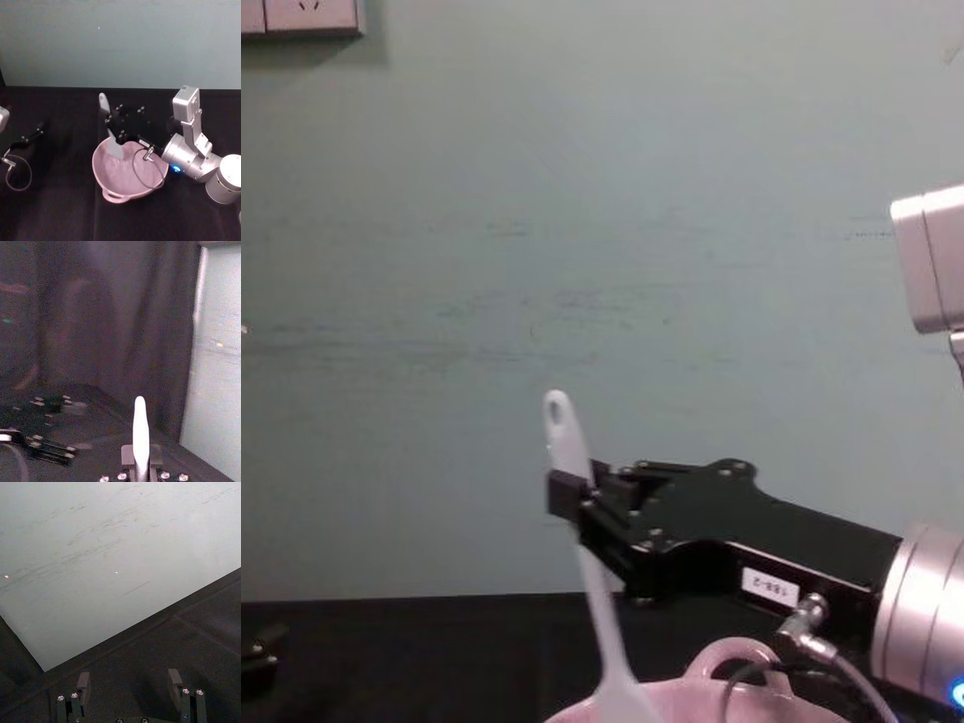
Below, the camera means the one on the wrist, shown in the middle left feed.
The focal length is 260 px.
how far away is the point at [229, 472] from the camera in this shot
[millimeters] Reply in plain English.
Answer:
Looking through the camera, the point at [229, 472] is about 803 mm away.
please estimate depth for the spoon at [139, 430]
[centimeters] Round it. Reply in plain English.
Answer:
The distance between the lens and the spoon at [139, 430] is 15 cm.
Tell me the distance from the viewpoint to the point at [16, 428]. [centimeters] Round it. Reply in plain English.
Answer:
The point at [16, 428] lies at roughly 33 cm from the camera.
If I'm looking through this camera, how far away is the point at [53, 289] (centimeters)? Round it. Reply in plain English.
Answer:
The camera sees the point at [53, 289] at a depth of 76 cm.
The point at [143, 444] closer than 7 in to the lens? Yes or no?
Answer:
Yes.
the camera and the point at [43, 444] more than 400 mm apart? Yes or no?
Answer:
No.
